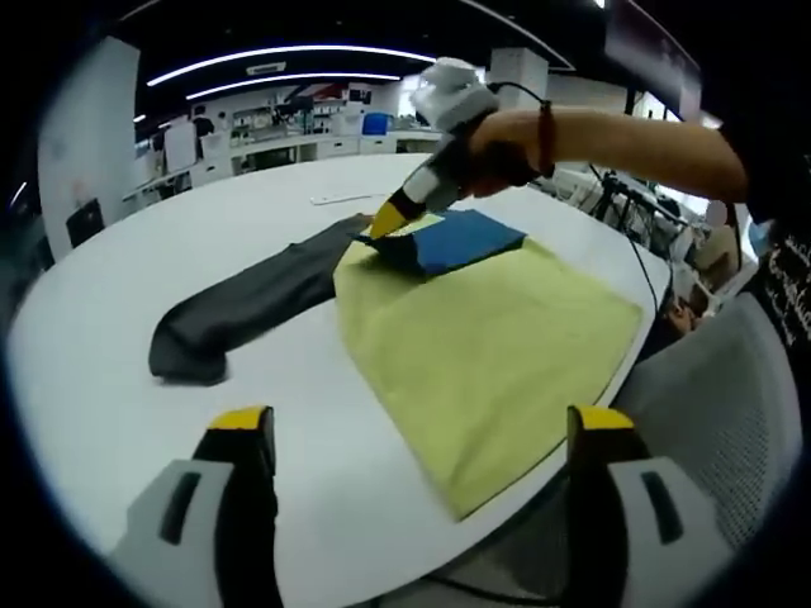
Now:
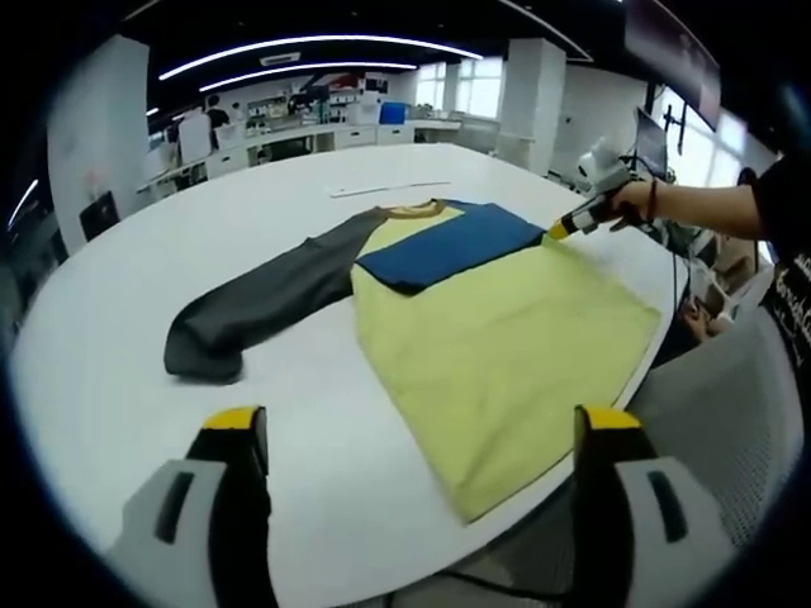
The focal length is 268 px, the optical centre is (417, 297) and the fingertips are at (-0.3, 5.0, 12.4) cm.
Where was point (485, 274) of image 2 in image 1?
[467, 275]
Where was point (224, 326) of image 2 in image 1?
[209, 327]
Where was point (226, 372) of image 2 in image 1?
[210, 373]
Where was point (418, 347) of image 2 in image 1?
[402, 346]
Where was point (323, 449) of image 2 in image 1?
[311, 447]
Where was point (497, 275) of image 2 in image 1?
[478, 276]
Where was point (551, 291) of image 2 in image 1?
[533, 291]
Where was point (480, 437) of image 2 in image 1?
[467, 433]
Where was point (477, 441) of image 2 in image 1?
[463, 436]
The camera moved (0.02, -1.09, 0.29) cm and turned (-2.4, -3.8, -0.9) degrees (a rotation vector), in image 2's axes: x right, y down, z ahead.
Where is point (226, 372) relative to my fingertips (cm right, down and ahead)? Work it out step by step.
Match in image 1: (210, 373)
Lens distortion: large, but it has little effect on this depth
With the camera's turn undone = (210, 373) rotated by (2.4, 3.8, 0.9) degrees = (238, 355)
Disparity in y = 355 - 372 = -17 px
Pixels from centre = 355 - 297 = 58 px
Depth = (focal length * move down - pixels from centre * move ahead) / disparity = (268 * (-1.09) - 58 * 0.29) / (-17) = (-292.12 - 16.82) / (-17) = -308.94 / (-17) = 18.2 cm
Right of the camera ≈ -16.7 cm
Down from the camera ≈ 6.6 cm
Offset = (right, down, depth) - fingertips = (-16.7, 6.6, 18.2) - (-0.3, 5.0, 12.4) = (-16.4, 1.6, 5.8) cm
Between the fingers? no
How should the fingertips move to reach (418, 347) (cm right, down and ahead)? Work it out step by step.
Match in image 1: (402, 346)
Lens distortion: small
With the camera's turn undone = (402, 346) rotated by (2.4, 3.8, 0.9) degrees = (419, 334)
Disparity in y = 334 - 347 = -13 px
Pixels from centre = 334 - 297 = 37 px
Depth = (focal length * move down - pixels from centre * move ahead) / disparity = (268 * (-1.09) - 37 * 0.29) / (-13) = (-292.12 - 10.73) / (-13) = -302.85 / (-13) = 23.3 cm
Right of the camera = (x - centre x) * depth / focal length = (418 - 417) * 23.3 / 268 = 0.1 cm
Down from the camera = (y - centre y) * depth / focal length = (347 - 297) * 23.3 / 268 = 4.3 cm
Offset = (right, down, depth) - fingertips = (0.1, 4.3, 23.3) - (-0.3, 5.0, 12.4) = (0.4, -0.7, 10.9) cm
Between the fingers? no
